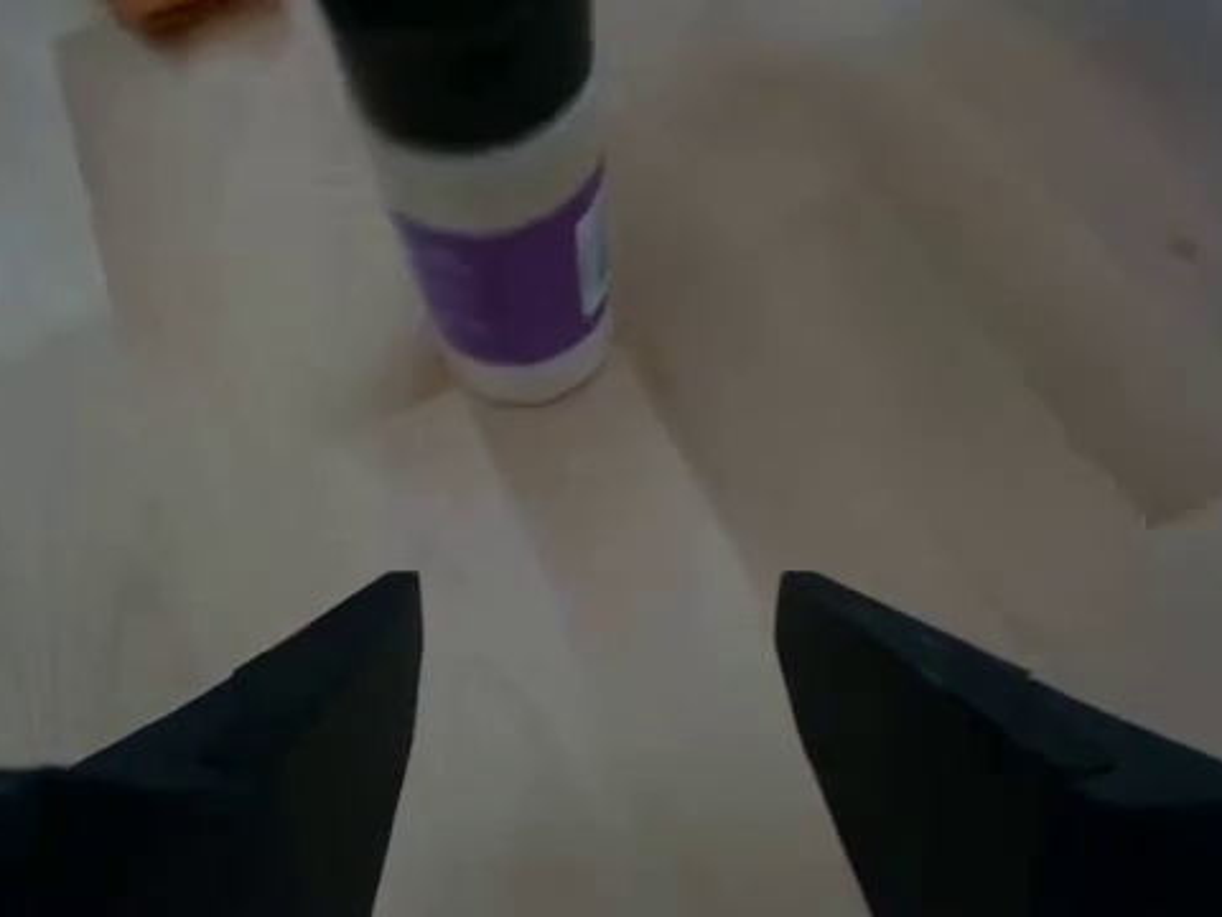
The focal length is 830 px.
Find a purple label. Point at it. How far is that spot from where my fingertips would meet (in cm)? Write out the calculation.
Where the fingertips would meet: at (602, 604), depth ≈ 10.9 cm
Purple label: at (518, 284), depth ≈ 17.0 cm
Ahead = object depth - fingertip depth = 17.0 - 10.9 = 6.1 cm
Right of the fingertips ≈ -1.1 cm
Down from the fingertips ≈ -5.5 cm
Distance = √(ahead² + right² + down²) = √(6.1² + (-1.1)² + (-5.5)²) = 8.3 cm
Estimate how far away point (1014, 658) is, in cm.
18.2
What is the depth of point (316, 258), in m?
0.250
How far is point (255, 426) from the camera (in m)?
0.229
